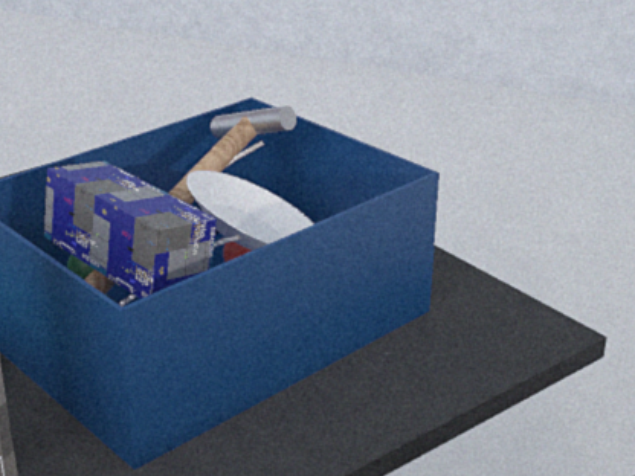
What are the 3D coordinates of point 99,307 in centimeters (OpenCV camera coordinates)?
(-18.6, 6.0, 89.7)

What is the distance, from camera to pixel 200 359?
96.1cm

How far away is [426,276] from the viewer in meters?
1.17

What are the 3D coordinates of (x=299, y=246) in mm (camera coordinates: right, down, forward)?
(-17, 8, 1001)

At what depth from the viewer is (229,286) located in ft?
3.13

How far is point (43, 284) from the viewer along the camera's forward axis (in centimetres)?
96.9

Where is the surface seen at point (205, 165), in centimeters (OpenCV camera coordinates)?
(-12.0, -7.7, 112.8)

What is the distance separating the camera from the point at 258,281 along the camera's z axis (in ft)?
3.21

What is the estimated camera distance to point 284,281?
1.00 metres

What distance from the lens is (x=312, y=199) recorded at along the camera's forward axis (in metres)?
1.28

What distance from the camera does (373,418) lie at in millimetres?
1026

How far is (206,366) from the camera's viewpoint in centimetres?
97.0
